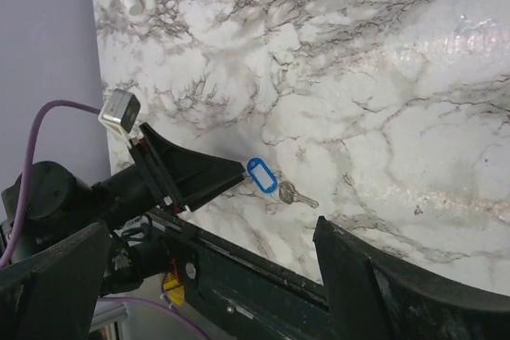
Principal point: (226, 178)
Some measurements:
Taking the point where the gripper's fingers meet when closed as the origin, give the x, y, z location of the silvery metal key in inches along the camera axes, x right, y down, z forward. [3.1, 0.0, 10.2]
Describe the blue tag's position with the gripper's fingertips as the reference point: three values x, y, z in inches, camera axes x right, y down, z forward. [1.8, -1.1, 11.4]
